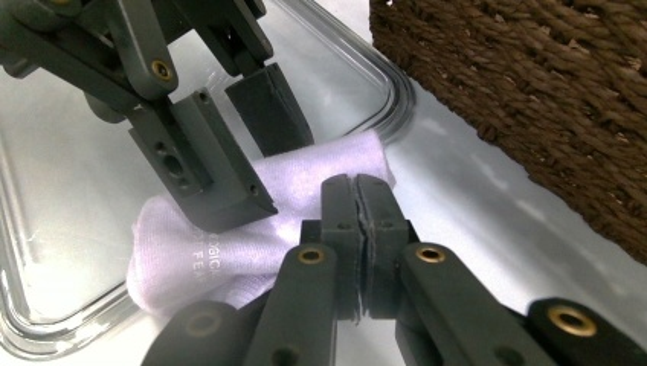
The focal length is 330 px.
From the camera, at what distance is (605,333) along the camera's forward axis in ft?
0.16

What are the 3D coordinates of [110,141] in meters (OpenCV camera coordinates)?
(-0.108, -0.021, 0.168)

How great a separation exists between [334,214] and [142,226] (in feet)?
0.20

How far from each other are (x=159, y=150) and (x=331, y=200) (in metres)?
0.04

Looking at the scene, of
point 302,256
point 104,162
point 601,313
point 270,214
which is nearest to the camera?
point 302,256

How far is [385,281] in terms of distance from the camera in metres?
0.07

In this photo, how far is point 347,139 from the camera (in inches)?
3.96

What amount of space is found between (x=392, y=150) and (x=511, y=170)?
0.05 meters

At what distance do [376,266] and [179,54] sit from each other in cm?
18.5

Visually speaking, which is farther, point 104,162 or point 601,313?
point 104,162

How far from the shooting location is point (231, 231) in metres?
0.09

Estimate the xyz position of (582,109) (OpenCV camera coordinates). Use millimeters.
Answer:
(85, -24, 108)

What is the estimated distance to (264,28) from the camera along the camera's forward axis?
0.656 feet

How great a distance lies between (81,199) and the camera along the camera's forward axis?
15.3cm

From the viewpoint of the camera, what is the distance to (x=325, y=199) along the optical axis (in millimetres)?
83

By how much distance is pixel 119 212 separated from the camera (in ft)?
0.48

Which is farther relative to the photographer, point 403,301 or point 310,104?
point 310,104

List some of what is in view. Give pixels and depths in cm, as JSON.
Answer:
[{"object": "metal tray", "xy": [60, 199], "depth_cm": 15.4}, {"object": "brown woven basket", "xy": [533, 92], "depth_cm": 11.8}, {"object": "folded lilac cloth", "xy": [214, 252], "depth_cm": 9.2}]
